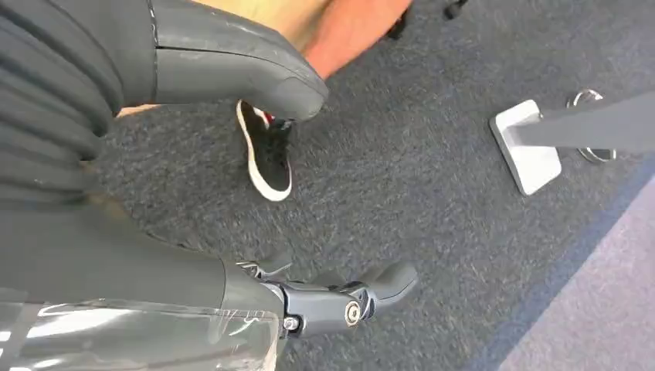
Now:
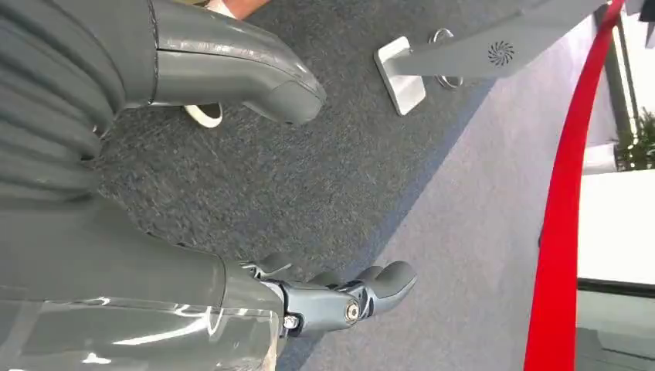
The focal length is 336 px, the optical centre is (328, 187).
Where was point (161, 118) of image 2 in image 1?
[226, 187]
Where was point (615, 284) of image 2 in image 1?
out of view
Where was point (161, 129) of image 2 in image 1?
[223, 199]
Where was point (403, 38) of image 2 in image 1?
[530, 101]
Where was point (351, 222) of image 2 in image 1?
[447, 330]
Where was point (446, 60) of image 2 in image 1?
[595, 128]
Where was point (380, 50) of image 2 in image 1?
[498, 116]
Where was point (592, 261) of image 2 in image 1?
out of view
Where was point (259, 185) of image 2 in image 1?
[328, 271]
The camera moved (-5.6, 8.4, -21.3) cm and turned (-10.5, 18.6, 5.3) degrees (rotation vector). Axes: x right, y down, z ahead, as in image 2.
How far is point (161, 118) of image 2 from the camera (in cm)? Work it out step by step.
In image 1: (226, 187)
Lens distortion: small
Without the rotation = (226, 187) rotated by (10.5, -18.6, -5.3) degrees = (83, 136)
Parallax in x = 83 - 161 = -78 px
Pixels from centre = 83 - 328 = -245 px
Depth = (focal length * move right - pixels from centre * move ahead) / parallax = (336 * (-5.6) - (-245) * (-21.3)) / (-78) = (-1881.6 - 5218.5) / (-78) = -7100.1 / (-78) = 91.0 cm
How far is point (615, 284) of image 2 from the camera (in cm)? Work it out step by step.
In image 1: out of view, so can't triangulate
Depth by eye: about 316.7 cm
